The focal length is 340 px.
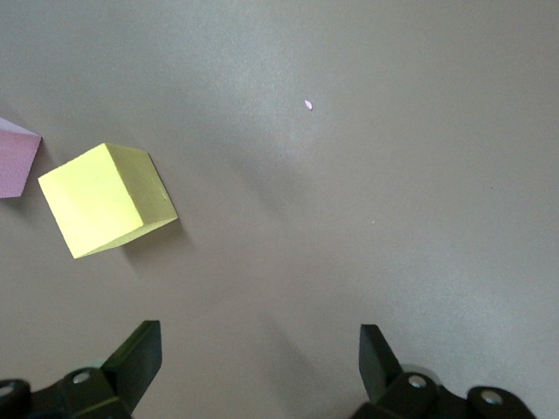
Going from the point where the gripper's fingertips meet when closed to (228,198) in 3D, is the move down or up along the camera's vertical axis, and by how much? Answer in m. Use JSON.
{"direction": "up", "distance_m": 0.074}

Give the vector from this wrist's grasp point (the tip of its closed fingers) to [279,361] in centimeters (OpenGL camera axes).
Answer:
(0.8, -6.6, -12.7)

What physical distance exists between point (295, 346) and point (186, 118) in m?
0.213

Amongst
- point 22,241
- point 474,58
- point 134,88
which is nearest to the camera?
point 474,58

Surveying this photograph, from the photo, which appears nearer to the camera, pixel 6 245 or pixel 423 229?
pixel 423 229

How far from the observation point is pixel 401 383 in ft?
0.342

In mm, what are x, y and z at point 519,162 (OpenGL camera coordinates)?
(182, 39, -257)

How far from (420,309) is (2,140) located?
360mm

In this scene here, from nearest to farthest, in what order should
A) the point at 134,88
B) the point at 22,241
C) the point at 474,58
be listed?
1. the point at 474,58
2. the point at 134,88
3. the point at 22,241

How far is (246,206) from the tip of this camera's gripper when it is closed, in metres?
0.138

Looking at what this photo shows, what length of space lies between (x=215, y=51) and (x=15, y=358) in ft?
1.107

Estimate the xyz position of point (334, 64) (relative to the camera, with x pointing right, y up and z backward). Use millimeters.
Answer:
(41, 117, -265)

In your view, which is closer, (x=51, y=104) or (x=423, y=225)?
(x=423, y=225)

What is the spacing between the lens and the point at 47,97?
0.293m

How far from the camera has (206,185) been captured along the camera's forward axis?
0.285 metres

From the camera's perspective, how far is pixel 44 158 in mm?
298

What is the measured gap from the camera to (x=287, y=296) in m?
0.285

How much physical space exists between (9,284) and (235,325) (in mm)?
217

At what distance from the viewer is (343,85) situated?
0.872 ft

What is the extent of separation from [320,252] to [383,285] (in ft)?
0.190

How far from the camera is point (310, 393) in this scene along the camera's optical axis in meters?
0.291

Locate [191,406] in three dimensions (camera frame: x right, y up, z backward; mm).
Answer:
(-82, -175, -304)

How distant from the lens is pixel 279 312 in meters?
0.287

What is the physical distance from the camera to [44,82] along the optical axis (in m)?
0.292

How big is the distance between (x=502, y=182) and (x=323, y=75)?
0.531 ft

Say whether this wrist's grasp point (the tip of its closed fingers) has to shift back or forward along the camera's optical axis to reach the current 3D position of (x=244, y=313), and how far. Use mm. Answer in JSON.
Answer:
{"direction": "forward", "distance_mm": 126}
